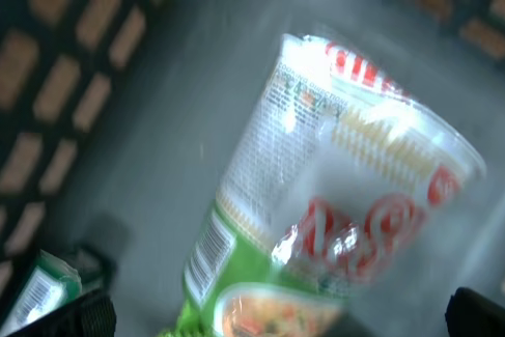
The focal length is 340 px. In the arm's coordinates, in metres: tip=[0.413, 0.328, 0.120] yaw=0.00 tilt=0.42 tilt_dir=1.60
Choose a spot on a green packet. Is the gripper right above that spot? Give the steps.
Green packet: at (52, 288)
Where the gripper would land: (281, 278)
Offset right in the picture ≈ -0.111 m
Offset up in the picture ≈ -0.019 m
Picture right, in the arm's axes = (cos(yaw), sin(yaw)) = (cos(0.00), sin(0.00)) = (1.000, 0.000)
Picture up, in the arm's axes = (-sin(yaw), cos(yaw)) = (0.000, 1.000)
Move = offset right × picture right + offset up × picture up = -0.111 × (1.000, 0.000) + (-0.019) × (0.000, 1.000) = (-0.111, -0.019) m
Target = tip + move = (0.413, 0.328) + (-0.111, -0.019) = (0.302, 0.309) m
Length of the move = √((-0.111)² + (-0.019)²) = 0.113 m
Lined up (within 0.02 m)? 0.113 ≥ 0.02, so no
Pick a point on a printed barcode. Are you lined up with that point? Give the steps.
Printed barcode: at (214, 247)
Where the gripper would land: (281, 278)
Offset right in the picture ≈ -0.027 m
Offset up in the picture ≈ 0.008 m
Picture right, in the arm's axes = (cos(yaw), sin(yaw)) = (cos(0.00), sin(0.00)) = (1.000, 0.000)
Picture up, in the arm's axes = (-sin(yaw), cos(yaw)) = (0.000, 1.000)
Move = offset right × picture right + offset up × picture up = -0.027 × (1.000, 0.000) + 0.008 × (0.000, 1.000) = (-0.027, 0.008) m
Target = tip + move = (0.413, 0.328) + (-0.027, 0.008) = (0.386, 0.336) m
Length of the move = √((-0.027)² + 0.008²) = 0.028 m
Lined up (within 0.02 m)? 0.028 ≥ 0.02, so no
